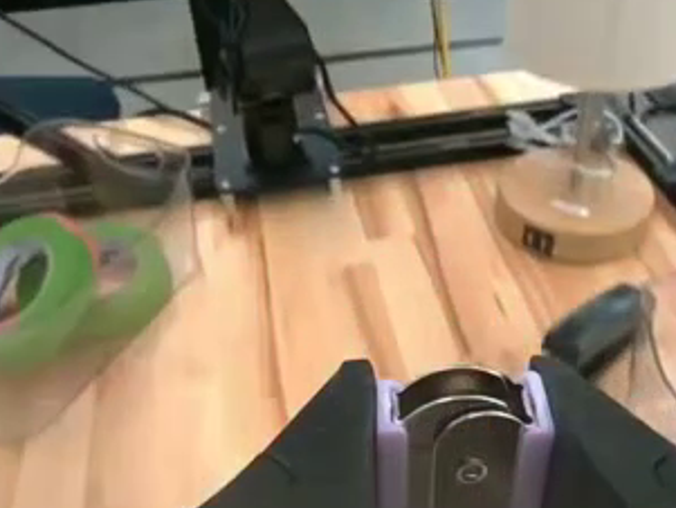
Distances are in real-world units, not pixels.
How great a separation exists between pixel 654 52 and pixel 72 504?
0.498 metres

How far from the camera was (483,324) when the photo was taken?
58.0cm

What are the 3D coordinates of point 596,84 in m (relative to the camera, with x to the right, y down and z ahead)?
(0.186, -0.121, 0.515)

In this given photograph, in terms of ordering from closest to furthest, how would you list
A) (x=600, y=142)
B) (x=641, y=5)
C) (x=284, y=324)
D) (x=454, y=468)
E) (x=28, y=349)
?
1. (x=454, y=468)
2. (x=641, y=5)
3. (x=28, y=349)
4. (x=284, y=324)
5. (x=600, y=142)

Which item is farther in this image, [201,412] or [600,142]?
[600,142]

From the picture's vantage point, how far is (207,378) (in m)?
0.558

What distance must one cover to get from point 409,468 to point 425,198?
0.628m

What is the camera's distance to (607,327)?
1.662ft

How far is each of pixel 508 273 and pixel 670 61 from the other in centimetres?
21.2

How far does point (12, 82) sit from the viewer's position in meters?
1.520

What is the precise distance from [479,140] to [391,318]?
265mm

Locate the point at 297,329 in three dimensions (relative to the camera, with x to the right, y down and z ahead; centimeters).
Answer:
(-3.2, 6.1, 59.1)

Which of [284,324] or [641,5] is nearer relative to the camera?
[641,5]

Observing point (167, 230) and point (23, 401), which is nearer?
point (23, 401)

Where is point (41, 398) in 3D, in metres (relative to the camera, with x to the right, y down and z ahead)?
(-0.215, 0.106, 0.537)

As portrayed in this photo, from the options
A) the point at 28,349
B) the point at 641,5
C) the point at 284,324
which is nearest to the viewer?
the point at 641,5

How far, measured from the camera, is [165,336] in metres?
0.595

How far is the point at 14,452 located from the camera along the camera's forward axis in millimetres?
518

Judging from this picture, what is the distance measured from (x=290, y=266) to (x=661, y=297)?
316 mm

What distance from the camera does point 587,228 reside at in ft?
2.011

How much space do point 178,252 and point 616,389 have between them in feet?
1.224

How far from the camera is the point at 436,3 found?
1.350 m

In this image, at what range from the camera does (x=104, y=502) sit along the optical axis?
48.2cm
